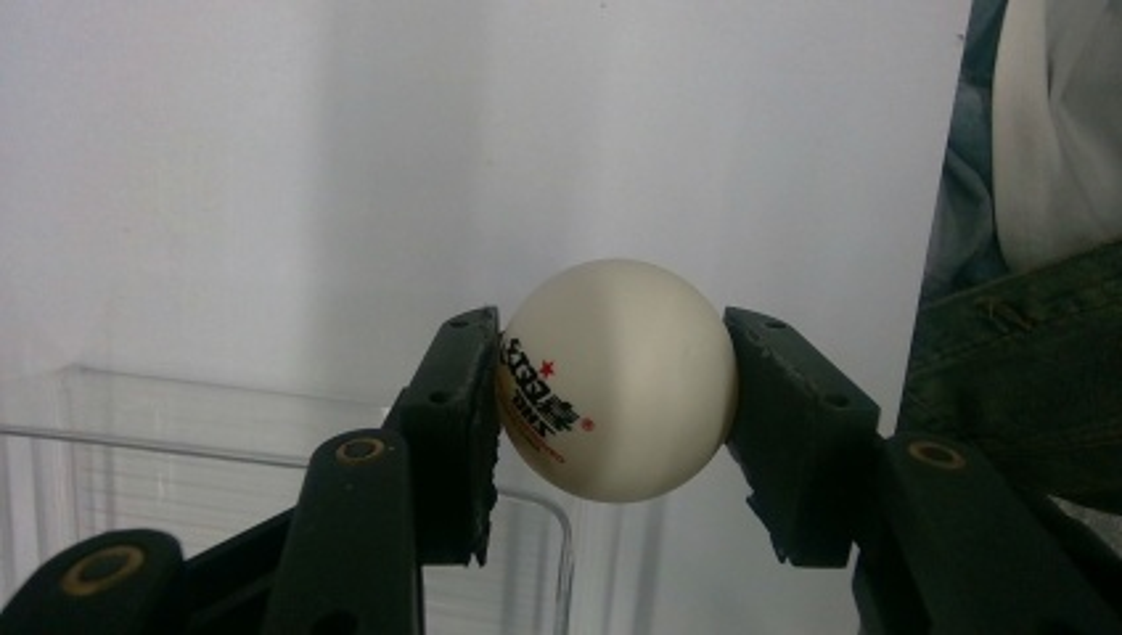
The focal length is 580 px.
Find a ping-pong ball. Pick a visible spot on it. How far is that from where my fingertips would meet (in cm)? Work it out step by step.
Where the fingertips would meet: pixel (612, 350), depth: about 11.2 cm
Ping-pong ball: pixel (617, 382), depth: about 7.1 cm
Forward = object depth - fingertip depth = 7.1 - 11.2 = -4.1 cm
Right of the fingertips: about -0.3 cm
Down from the fingertips: about 0.1 cm
Straight-line distance = sqrt(forward^2 + right^2 + down^2) = sqrt((-4.1)^2 + (-0.3)^2 + 0.1^2) = 4.1 cm
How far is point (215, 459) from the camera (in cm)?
26.6
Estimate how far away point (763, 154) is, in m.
0.217
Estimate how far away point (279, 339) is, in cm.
25.3
